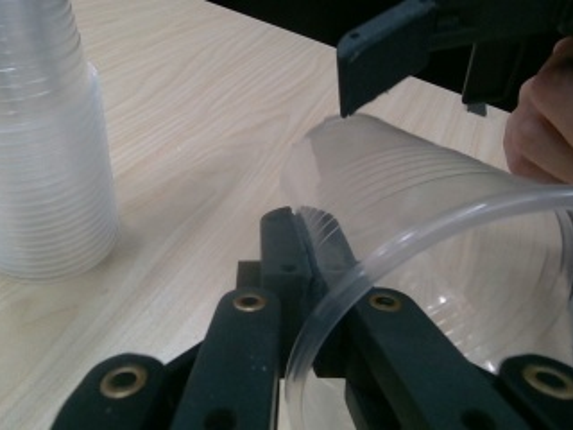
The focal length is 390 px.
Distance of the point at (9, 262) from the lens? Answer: 17.6 centimeters
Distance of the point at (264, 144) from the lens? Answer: 31.1 centimeters
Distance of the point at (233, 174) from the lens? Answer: 27.7 centimeters
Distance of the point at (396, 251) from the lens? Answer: 7.6 centimeters
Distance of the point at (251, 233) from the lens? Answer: 24.2 centimeters
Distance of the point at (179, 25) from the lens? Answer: 44.4 centimeters
